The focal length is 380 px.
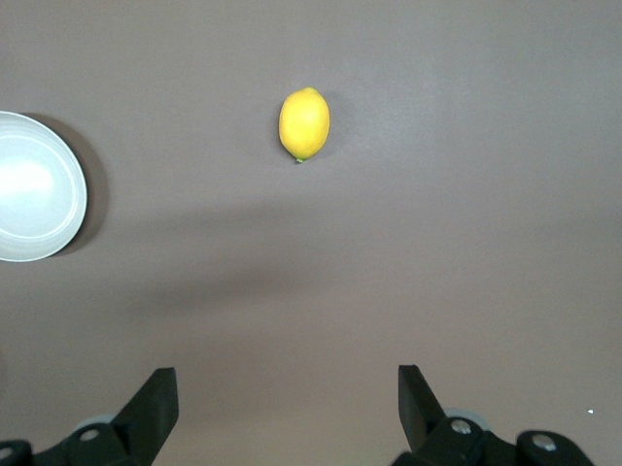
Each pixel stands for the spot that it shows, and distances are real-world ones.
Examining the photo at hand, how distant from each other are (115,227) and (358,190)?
13.69 inches

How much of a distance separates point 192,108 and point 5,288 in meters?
0.38

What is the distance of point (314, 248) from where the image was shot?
0.54 metres

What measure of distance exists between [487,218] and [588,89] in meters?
0.22

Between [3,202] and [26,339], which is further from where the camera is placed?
[26,339]

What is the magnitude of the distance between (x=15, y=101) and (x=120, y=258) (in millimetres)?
246

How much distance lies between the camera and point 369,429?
60.2 cm

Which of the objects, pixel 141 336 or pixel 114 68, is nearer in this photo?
pixel 114 68

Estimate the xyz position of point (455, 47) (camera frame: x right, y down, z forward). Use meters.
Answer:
(0.190, -0.251, 0.500)

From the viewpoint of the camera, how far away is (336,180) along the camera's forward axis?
1.731ft

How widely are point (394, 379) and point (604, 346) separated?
336mm

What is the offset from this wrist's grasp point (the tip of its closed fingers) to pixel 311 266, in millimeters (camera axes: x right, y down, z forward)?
(8, -13, 385)

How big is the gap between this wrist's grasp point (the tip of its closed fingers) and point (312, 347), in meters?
0.42

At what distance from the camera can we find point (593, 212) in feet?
1.79

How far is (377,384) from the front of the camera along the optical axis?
23.11 inches

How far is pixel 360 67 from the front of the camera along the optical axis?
50.1 centimetres

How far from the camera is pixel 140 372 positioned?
1.872ft

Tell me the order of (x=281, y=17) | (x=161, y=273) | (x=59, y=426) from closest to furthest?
(x=281, y=17), (x=161, y=273), (x=59, y=426)

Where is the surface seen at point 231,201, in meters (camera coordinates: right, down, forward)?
(-0.115, -0.047, 0.528)

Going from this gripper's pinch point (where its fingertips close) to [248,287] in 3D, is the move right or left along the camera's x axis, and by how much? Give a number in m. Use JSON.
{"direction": "left", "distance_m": 0.085}

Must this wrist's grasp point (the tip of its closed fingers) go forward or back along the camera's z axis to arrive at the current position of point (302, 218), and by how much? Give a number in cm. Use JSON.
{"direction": "forward", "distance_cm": 37.2}

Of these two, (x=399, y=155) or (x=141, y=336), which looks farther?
(x=141, y=336)

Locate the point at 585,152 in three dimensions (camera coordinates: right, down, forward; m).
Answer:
(0.388, -0.116, 0.530)

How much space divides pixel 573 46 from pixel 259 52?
42.3 cm

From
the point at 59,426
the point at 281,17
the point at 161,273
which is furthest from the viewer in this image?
the point at 59,426

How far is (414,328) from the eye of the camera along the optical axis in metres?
0.57

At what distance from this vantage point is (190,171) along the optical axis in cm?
51.9
